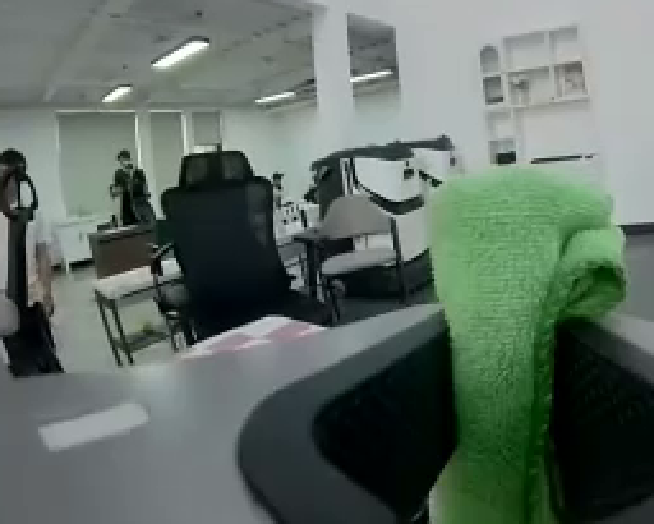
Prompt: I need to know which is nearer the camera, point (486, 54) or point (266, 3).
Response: point (486, 54)

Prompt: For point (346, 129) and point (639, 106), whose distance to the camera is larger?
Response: point (346, 129)

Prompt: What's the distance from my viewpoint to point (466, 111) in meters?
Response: 3.21

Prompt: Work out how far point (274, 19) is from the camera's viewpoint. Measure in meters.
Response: 3.89

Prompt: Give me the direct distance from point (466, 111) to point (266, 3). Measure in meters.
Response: 2.26

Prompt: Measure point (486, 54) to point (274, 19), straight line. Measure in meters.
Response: 2.41

